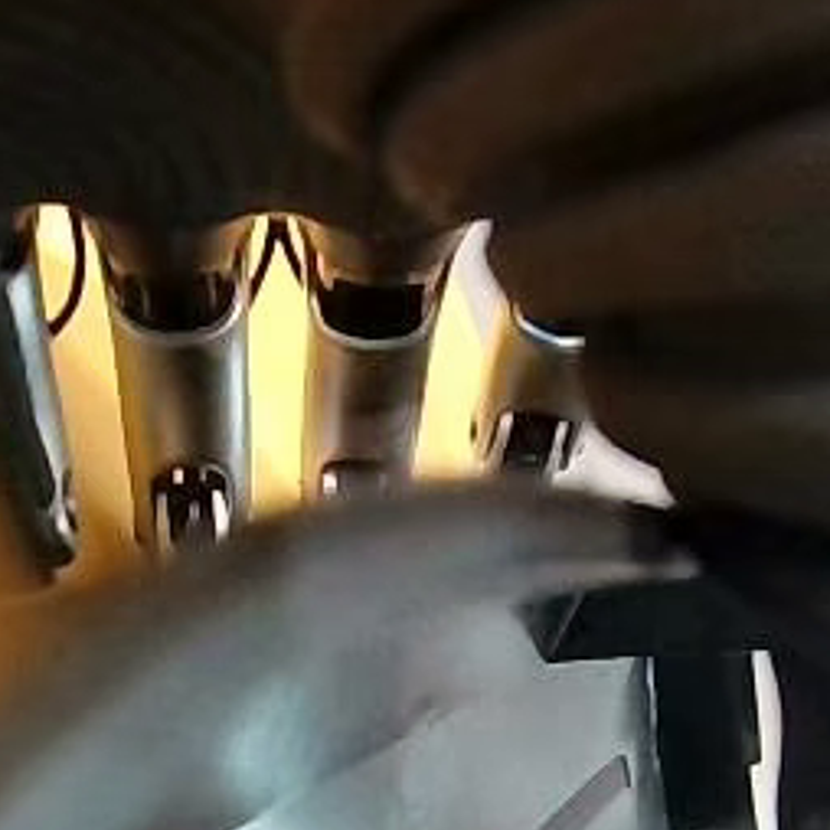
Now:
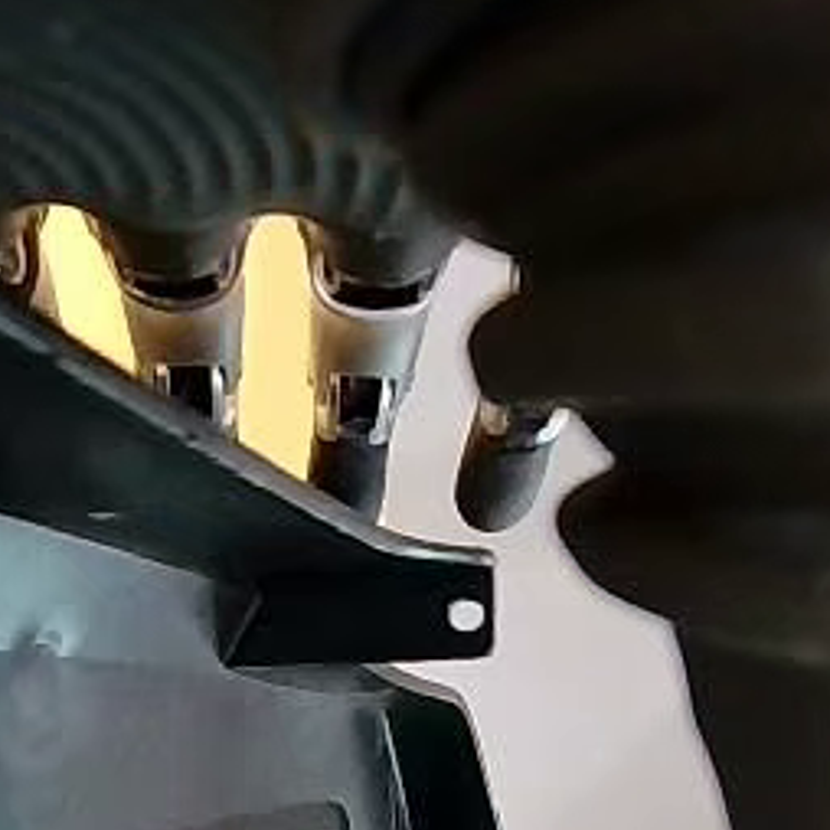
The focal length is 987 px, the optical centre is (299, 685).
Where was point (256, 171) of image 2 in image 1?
on the gripper
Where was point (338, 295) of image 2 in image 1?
on the gripper
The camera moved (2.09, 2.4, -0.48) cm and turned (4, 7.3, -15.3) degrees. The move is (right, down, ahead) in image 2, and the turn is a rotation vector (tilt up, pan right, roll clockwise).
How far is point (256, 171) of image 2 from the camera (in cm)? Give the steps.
In image 1: it moves with the camera, so can't triangulate
Depth ~ 7.9 cm
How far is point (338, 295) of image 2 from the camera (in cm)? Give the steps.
In image 1: it moves with the camera, so can't triangulate
Depth ~ 11.4 cm
